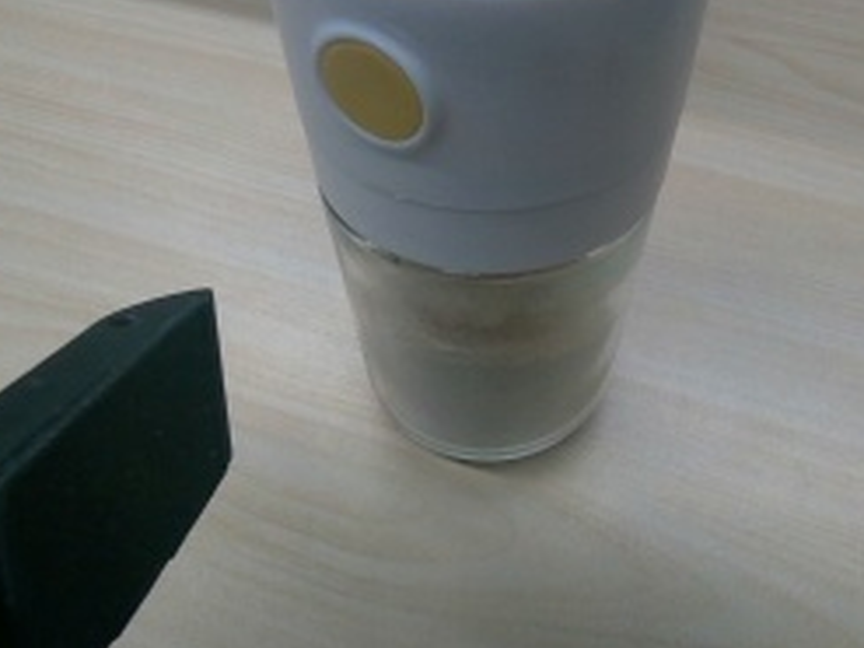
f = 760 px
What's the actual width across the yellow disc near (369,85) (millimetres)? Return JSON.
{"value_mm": 17}
